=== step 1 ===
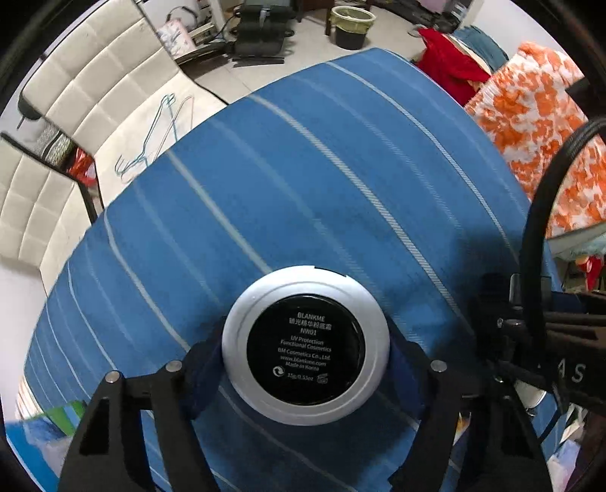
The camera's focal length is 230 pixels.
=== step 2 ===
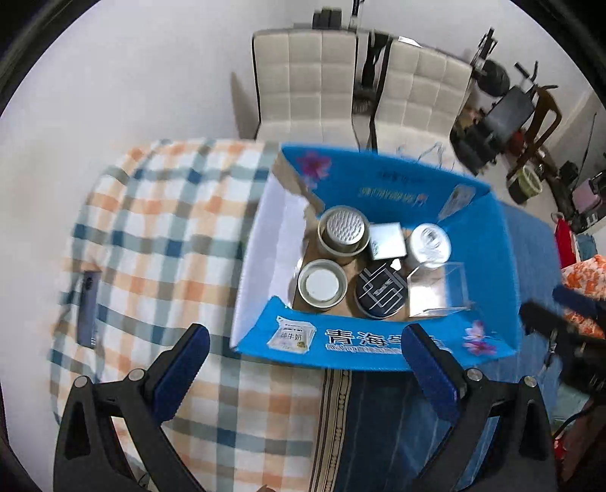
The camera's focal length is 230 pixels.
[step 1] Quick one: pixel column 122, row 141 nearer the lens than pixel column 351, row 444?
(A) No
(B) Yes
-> (A)
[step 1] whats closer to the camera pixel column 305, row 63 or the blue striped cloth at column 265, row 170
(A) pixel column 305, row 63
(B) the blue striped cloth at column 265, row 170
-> (B)
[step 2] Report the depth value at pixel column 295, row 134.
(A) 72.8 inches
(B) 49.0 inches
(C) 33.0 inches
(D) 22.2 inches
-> (C)
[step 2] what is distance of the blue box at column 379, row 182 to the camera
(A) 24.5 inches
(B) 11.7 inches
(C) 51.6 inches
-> (B)
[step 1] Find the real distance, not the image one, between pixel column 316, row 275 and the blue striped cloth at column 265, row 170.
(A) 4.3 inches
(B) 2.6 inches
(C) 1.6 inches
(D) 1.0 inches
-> (B)
